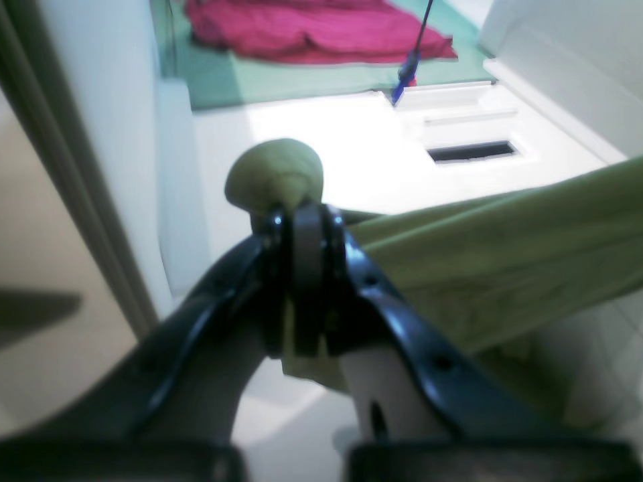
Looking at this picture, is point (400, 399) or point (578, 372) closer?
point (400, 399)

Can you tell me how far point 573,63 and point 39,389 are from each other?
1.127 metres

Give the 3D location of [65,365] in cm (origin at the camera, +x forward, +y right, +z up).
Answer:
(41.4, -30.7, -14.9)

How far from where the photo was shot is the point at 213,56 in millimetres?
919

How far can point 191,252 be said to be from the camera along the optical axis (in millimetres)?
530

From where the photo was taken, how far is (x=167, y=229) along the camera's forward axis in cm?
55.5

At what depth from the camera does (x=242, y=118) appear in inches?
29.98

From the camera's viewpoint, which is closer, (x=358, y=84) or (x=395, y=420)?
(x=395, y=420)

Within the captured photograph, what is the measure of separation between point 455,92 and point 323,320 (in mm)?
919

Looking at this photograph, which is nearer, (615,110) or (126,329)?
(126,329)

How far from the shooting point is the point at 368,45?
97.3cm

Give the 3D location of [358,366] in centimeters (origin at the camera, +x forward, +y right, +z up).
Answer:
(8.7, 0.9, -3.0)

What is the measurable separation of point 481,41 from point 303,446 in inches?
44.37

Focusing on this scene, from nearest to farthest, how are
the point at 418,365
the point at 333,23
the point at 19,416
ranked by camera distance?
the point at 418,365 < the point at 19,416 < the point at 333,23

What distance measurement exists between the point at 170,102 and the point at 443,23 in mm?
859

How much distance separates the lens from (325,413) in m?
0.415

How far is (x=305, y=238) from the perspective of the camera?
0.102 meters

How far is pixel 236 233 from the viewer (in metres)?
0.564

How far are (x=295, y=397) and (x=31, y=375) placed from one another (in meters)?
0.313

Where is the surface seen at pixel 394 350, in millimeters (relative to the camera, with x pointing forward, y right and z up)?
(66, 13, -20)

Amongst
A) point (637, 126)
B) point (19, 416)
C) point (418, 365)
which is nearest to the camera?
point (418, 365)

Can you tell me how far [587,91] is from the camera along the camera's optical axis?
814 millimetres

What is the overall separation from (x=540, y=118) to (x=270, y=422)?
84.9cm
